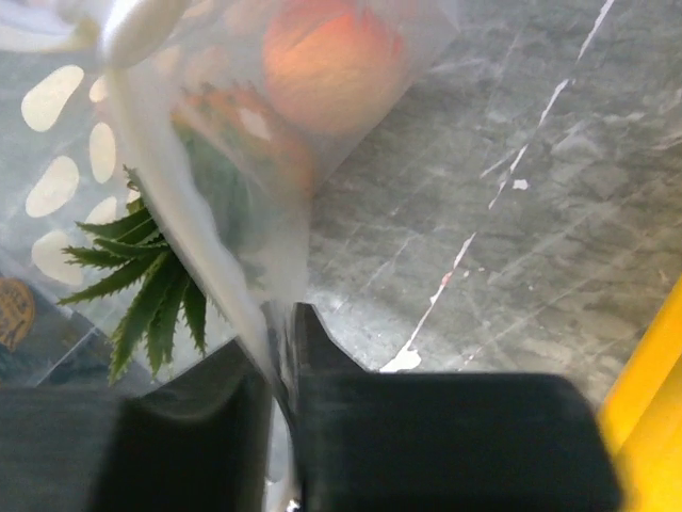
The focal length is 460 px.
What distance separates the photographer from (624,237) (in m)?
0.262

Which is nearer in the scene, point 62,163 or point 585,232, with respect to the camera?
point 585,232

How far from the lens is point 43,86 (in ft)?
1.332

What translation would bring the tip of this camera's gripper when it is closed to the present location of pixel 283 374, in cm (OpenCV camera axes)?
(0.5, 0.7, -5.1)

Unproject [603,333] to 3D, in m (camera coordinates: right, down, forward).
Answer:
(0.144, 0.042, 0.265)

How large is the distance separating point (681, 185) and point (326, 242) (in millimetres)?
200

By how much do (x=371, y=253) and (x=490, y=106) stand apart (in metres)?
0.115

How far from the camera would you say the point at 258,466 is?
7.5cm

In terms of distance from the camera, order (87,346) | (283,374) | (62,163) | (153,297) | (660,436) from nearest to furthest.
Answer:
(283,374), (153,297), (660,436), (87,346), (62,163)

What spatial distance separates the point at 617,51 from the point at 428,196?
0.414 feet

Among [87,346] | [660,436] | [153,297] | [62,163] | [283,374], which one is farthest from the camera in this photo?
[62,163]

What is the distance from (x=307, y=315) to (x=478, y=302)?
0.604 feet

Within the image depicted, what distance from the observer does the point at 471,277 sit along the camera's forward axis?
0.940 ft

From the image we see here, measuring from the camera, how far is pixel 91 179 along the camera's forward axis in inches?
15.16

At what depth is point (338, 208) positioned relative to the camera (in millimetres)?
314

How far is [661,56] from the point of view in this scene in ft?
0.843

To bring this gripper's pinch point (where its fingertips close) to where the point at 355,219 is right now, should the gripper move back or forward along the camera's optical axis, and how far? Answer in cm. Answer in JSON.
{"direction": "forward", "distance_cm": 16.2}

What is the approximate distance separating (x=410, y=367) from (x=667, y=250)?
0.504 feet

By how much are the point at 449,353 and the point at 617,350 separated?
0.089 m

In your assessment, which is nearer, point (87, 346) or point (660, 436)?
point (660, 436)

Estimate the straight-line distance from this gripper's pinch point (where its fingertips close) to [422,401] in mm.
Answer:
117

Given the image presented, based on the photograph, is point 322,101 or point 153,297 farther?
point 322,101

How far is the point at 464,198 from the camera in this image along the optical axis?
288 mm

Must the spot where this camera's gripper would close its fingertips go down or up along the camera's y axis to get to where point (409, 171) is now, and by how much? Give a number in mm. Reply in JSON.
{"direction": "up", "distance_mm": 72}

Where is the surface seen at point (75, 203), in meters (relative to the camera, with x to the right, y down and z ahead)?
(-0.236, -0.047, 0.391)

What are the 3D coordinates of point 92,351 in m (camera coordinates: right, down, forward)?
(-0.208, 0.080, 0.370)

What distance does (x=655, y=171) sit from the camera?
0.844ft
